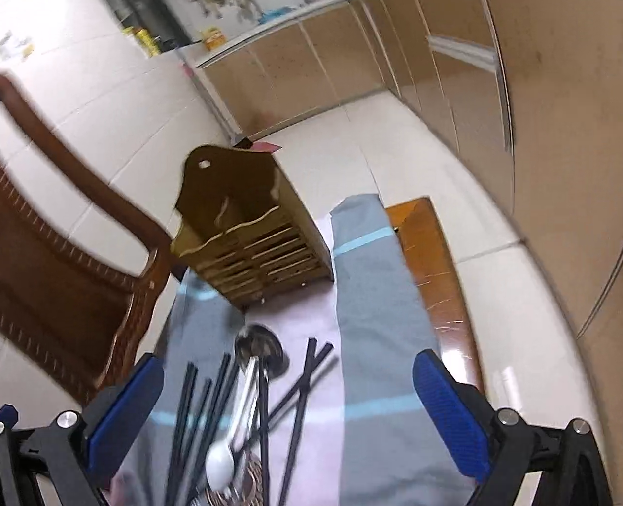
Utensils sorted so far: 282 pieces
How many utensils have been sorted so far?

282 pieces

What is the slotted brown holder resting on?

It is resting on the striped cloth.

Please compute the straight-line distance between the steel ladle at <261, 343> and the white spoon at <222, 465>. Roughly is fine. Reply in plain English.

That's roughly 14 centimetres.

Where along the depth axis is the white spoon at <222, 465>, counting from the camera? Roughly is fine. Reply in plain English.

About 24 centimetres.

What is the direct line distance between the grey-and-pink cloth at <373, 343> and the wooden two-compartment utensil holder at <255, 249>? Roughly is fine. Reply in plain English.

Straight line: 16 centimetres.

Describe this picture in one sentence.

A gripper with blue pads reaches over a cloth-covered surface holding dark sticks, spoons and a slotted brown holder, with a carved wooden chair to the left and cabinets behind.

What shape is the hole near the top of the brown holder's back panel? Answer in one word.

Round

